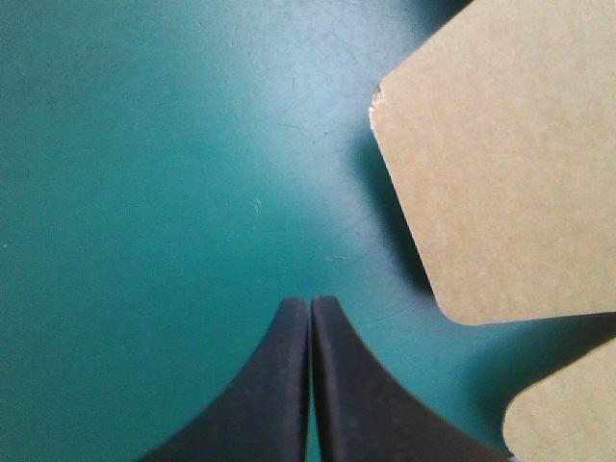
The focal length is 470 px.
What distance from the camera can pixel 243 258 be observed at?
0.255 meters

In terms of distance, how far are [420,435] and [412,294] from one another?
0.194 metres

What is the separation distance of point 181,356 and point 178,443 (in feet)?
0.674

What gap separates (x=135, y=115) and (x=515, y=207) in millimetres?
193

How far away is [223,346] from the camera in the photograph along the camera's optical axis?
0.255 meters

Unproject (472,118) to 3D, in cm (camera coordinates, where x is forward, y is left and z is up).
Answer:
(17.9, -6.3, 3.3)

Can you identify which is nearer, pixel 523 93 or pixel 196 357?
pixel 523 93

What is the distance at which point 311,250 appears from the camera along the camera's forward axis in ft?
0.831

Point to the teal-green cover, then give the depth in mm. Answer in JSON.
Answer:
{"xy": [144, 144], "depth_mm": 256}

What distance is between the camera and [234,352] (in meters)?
0.255

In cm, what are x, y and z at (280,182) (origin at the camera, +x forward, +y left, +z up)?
(25.4, 1.3, 1.3)

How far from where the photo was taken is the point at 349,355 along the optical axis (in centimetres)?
8.7

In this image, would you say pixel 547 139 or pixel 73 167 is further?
pixel 73 167

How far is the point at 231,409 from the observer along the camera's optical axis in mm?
71

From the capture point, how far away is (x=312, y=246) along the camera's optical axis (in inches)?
9.97

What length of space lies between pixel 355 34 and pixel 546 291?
0.156 metres

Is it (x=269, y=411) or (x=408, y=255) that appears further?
(x=408, y=255)

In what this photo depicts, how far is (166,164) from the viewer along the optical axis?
0.256 m
